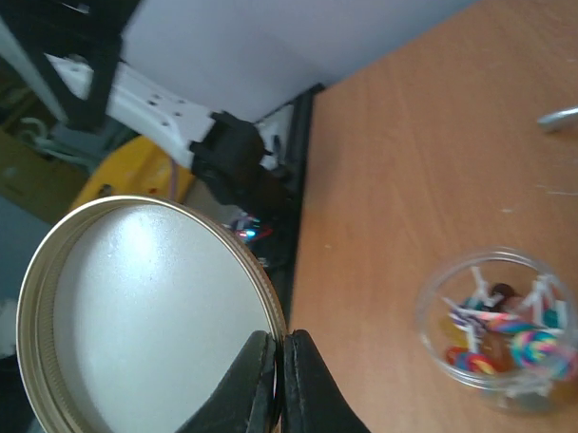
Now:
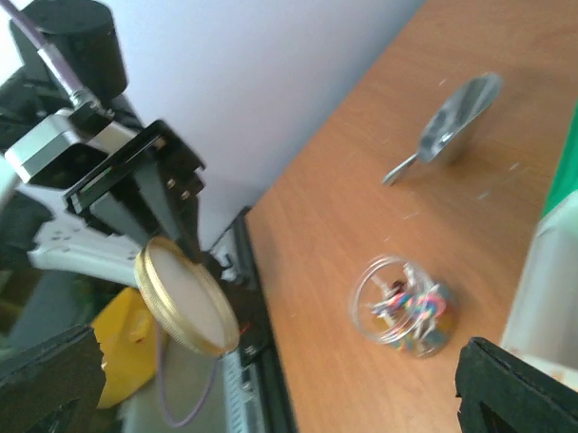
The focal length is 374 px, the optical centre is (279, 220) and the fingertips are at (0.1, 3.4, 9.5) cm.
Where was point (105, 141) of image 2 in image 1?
out of view
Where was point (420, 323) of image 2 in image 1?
[529, 380]
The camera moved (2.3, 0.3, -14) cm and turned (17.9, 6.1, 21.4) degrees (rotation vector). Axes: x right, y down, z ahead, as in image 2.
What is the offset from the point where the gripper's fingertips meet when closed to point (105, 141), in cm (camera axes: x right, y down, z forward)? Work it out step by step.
Same point in image 1: out of view, so can't triangulate
Estimated depth ~ 24.6 cm
Right of the camera ~ -11.6 cm
Down from the camera ~ -5.3 cm
Offset = (right, down, depth) - fingertips = (-11.6, -5.3, 24.6) - (0.1, 3.4, 9.5) = (-11.7, -8.7, 15.1) cm
Would closing now pinch that exact spot? no
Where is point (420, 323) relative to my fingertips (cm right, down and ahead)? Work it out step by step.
Same point in image 1: (529, 380)
Lens distortion: small
Without the rotation = (529, 380) rotated by (-17.9, -6.1, -21.4) degrees = (573, 408)
Disparity in x = 573 - 420 = 153 px
Pixels from centre = 573 - 279 = 294 px
Depth = (focal length * move right - pixels from centre * move ahead) / disparity = (374 * 2.3 - 294 * (-14)) / 153 = (860.2 - (-4116)) / 153 = 4976.2 / 153 = 32.5 cm
Right of the camera ~ 12.4 cm
Down from the camera ~ 9.0 cm
Offset = (right, down, depth) - fingertips = (12.4, 9.0, 32.5) - (0.1, 3.4, 9.5) = (12.3, 5.6, 23.0) cm
Would closing now pinch that exact spot? no
